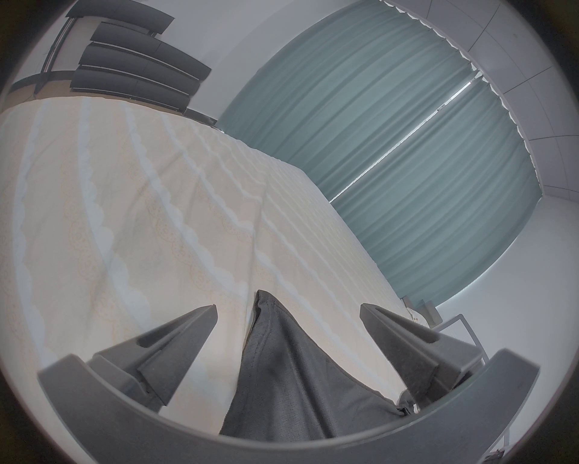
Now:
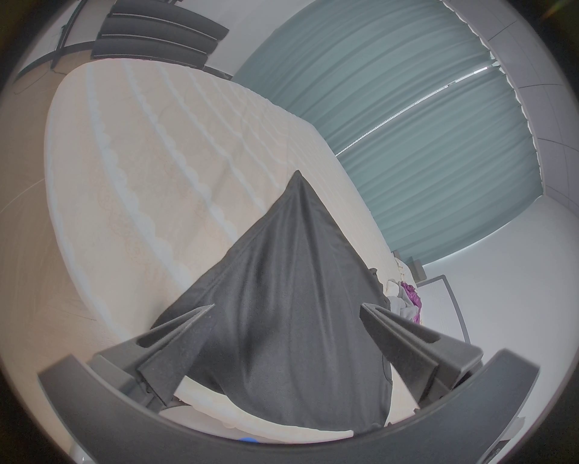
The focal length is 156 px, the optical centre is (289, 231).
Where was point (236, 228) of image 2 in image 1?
out of view
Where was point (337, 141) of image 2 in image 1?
[331, 185]
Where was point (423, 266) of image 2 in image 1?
[437, 308]
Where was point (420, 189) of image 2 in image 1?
[426, 226]
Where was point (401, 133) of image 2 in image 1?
[400, 169]
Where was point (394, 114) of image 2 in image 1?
[389, 149]
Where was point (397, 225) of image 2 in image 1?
[405, 269]
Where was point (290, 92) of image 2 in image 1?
[276, 135]
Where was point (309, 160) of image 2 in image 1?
[302, 232]
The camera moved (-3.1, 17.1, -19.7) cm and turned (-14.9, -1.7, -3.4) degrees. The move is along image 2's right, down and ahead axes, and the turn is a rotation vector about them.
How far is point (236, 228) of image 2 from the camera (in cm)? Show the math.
In image 1: out of view, so can't triangulate
Depth ≈ 18.6 cm
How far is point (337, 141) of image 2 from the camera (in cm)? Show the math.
In image 1: (331, 185)
Lens distortion: too large to triangulate
Depth ≈ 139.1 cm
